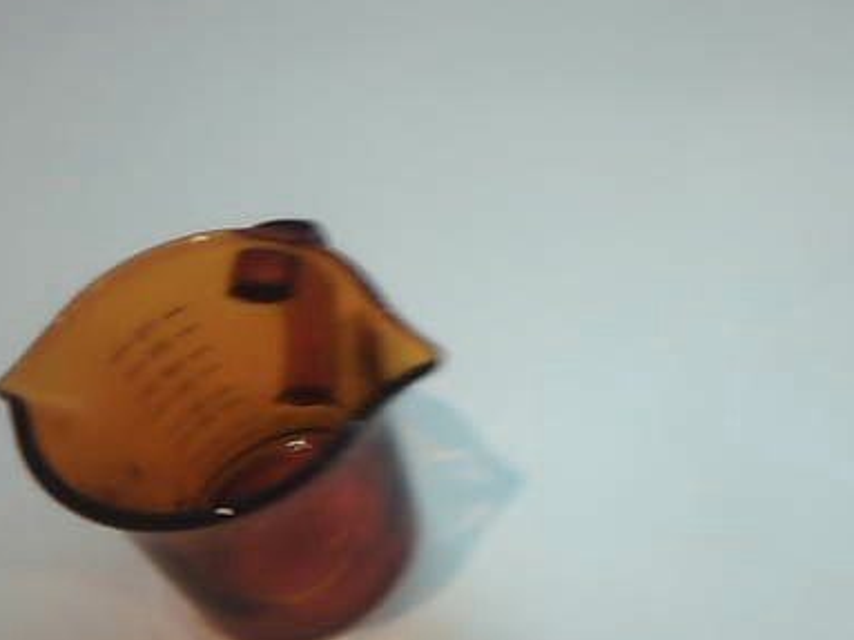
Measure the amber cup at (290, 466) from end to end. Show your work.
Physical size: about 7.9 cm
Opposite edges: (100, 276), (398, 574)
Size in the image = sqrt((398 - 100)^2 + (574 - 276)^2) = 421 px
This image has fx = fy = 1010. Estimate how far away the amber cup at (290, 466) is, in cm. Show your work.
Distance = focal length * physical size / size in the image = 1010 * 7.9 / 421 = 19.0 cm
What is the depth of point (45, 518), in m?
0.220
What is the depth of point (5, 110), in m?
0.295
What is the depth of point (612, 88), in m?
0.286
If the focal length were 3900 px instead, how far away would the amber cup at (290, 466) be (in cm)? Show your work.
Distance = focal length * physical size / size in the image = 3900 * 7.9 / 421 = 73.2 cm
